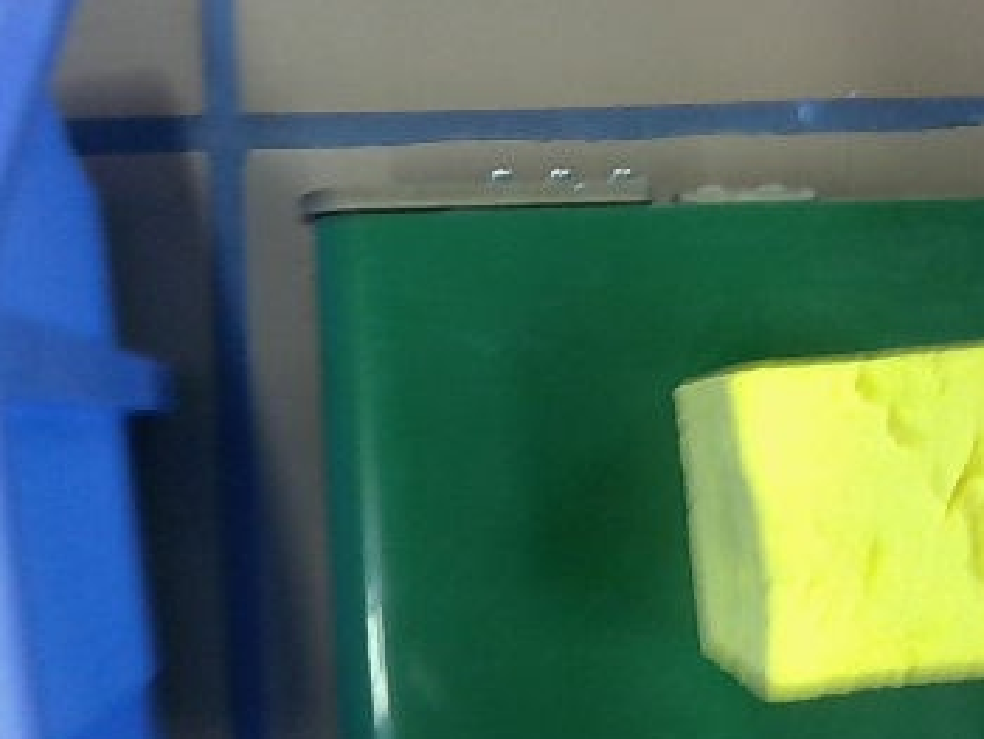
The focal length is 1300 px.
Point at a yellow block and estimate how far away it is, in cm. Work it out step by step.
Pixel: (872, 518)
Edge pixels: (847, 359), (886, 686)
Size in the image = √((886 − 847)² + (686 − 359)²) = 329 px
Real size ≈ 6.5 cm
Distance = focal length × real size ÷ size in the image = 1300 × 6.5 ÷ 329 = 25.7 cm
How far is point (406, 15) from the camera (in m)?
0.362
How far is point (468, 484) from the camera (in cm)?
29.4
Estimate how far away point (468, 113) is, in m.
0.362
